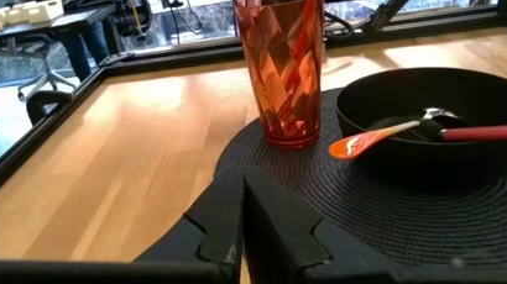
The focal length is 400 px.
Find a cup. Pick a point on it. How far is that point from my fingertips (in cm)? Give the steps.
Where the fingertips would meet: at (241, 184), depth ≈ 11.0 cm
Cup: at (283, 54), depth ≈ 40.6 cm
Ahead = object depth - fingertip depth = 40.6 - 11.0 = 29.6 cm
Right of the fingertips ≈ 7.1 cm
Down from the fingertips ≈ -8.0 cm
Distance = sqrt(ahead^2 + right^2 + down^2) = sqrt(29.6^2 + 7.1^2 + (-8.0)^2) = 31.5 cm
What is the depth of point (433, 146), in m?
0.30
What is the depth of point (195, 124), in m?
0.57
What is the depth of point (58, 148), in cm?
57.1
